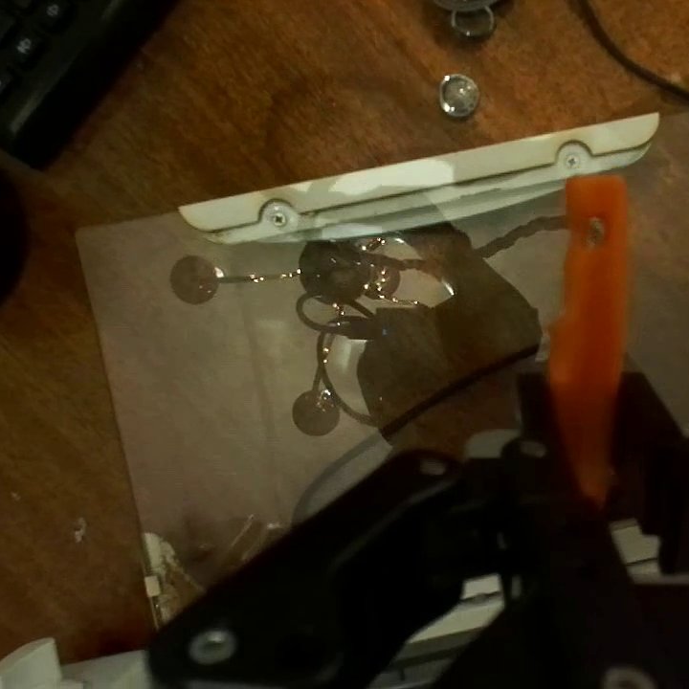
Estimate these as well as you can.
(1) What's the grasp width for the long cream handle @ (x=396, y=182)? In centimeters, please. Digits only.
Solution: 2.7
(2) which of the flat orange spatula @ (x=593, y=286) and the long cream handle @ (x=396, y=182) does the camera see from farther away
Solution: long cream handle
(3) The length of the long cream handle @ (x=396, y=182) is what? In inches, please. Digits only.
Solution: 7.2
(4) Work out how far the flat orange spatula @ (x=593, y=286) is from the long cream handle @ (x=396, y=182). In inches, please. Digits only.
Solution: 5.9
